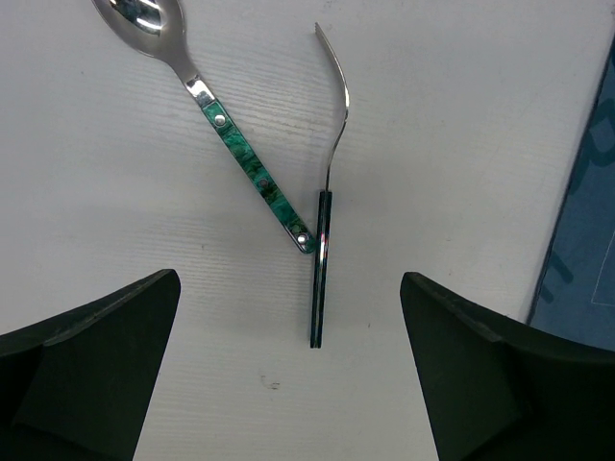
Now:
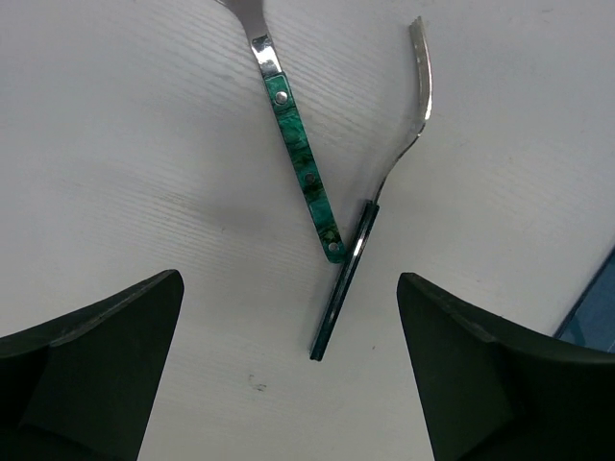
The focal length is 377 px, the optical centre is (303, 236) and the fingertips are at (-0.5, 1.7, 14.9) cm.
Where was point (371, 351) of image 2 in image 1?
[367, 330]
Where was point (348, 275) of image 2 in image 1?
[322, 261]
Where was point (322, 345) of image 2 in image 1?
[318, 332]
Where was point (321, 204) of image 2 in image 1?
[280, 203]
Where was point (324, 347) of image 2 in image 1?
[320, 333]
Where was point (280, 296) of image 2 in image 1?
[268, 294]
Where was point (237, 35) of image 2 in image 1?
[171, 78]
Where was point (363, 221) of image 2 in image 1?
[321, 209]
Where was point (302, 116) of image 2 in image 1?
[243, 131]
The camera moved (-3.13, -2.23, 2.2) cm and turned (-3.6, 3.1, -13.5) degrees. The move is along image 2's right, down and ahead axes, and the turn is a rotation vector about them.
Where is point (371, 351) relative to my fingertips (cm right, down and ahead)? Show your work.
In image 1: (367, 330)
Lens distortion: small
With the camera's turn undone = (367, 330) rotated by (3.6, -3.1, 13.5) degrees = (325, 315)
Shift in x = 325 - 371 = -46 px
Pixels from centre = 325 - 303 = 22 px
Depth = (focal length · move right - pixels from centre · move ahead) / shift = (377 · (-3.13) - 22 · 2.2) / (-46) = (-1180.01 - 48.4) / (-46) = -1228.41 / (-46) = 26.7 cm
Right of the camera = (x - centre x) · depth / focal length = (371 - 303) · 26.7 / 377 = 4.8 cm
Down from the camera = (y - centre y) · depth / focal length = (351 - 236) · 26.7 / 377 = 8.1 cm
Offset = (right, down, depth) - fingertips = (4.8, 8.1, 26.7) - (-0.5, 1.7, 14.9) = (5.3, 6.4, 11.8) cm
If I closed now, would that point be between the fingertips? no
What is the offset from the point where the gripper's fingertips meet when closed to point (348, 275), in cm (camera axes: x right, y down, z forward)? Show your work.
In image 1: (322, 261)
Lens distortion: small
With the camera's turn undone = (322, 261) rotated by (3.6, -3.1, 13.5) degrees = (298, 239)
Shift in x = 298 - 348 = -50 px
Pixels from centre = 298 - 303 = -5 px
Depth = (focal length · move right - pixels from centre · move ahead) / shift = (377 · (-3.13) - (-5) · 2.2) / (-50) = (-1180.01 - (-11)) / (-50) = -1169.01 / (-50) = 23.4 cm
Right of the camera = (x - centre x) · depth / focal length = (348 - 303) · 23.4 / 377 = 2.8 cm
Down from the camera = (y - centre y) · depth / focal length = (275 - 236) · 23.4 / 377 = 2.4 cm
Offset = (right, down, depth) - fingertips = (2.8, 2.4, 23.4) - (-0.5, 1.7, 14.9) = (3.3, 0.7, 8.5) cm
If I closed now, would that point be between the fingertips? no
